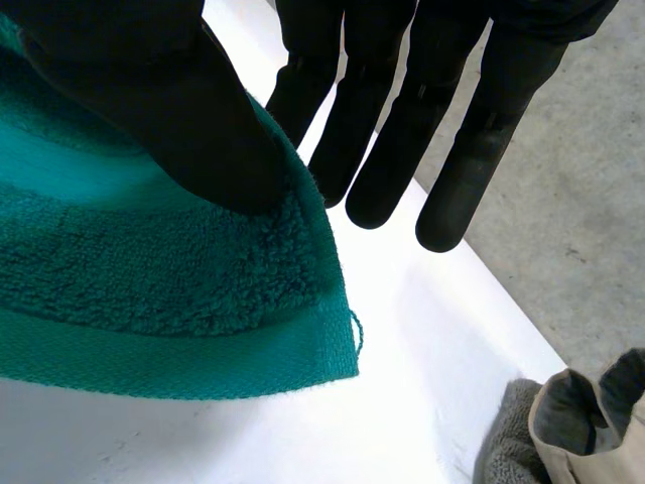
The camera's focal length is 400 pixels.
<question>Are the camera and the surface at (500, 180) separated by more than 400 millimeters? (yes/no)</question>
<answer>yes</answer>
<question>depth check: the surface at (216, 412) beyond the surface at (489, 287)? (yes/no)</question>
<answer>no</answer>
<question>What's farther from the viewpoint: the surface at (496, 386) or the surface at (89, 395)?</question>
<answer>That would be the surface at (496, 386).</answer>
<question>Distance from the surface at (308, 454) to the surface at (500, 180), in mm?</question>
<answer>That's roughly 501 millimeters.</answer>
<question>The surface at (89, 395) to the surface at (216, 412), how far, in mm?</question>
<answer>My estimate is 56 millimeters.</answer>
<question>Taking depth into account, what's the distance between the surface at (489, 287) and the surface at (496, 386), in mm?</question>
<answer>Around 203 millimeters.</answer>
